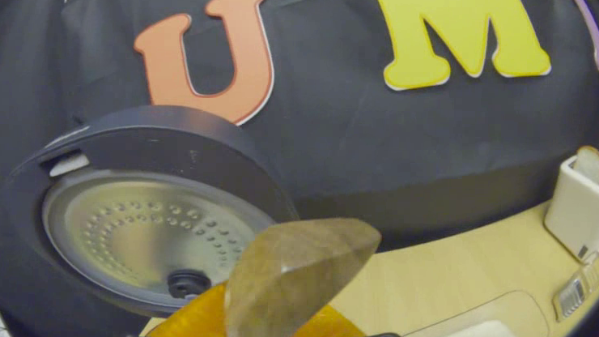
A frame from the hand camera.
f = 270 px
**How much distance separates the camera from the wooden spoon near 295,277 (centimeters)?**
6.7 cm.

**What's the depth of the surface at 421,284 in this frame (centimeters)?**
41.2 cm.

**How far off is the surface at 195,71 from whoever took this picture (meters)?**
0.455 m.

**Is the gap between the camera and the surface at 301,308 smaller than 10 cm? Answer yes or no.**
Yes.

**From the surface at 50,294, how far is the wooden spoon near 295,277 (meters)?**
0.839 m.

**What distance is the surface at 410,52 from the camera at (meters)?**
0.372 m.

